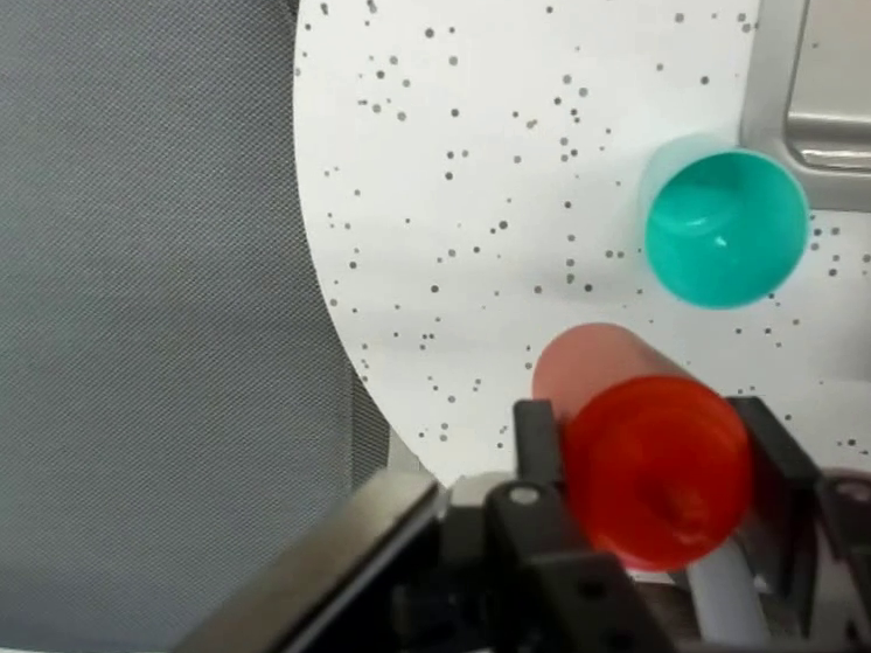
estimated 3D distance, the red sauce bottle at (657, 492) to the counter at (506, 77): 20.0 cm
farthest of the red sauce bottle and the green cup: the green cup
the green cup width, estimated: 4.7 cm
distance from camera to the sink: 28.6 cm
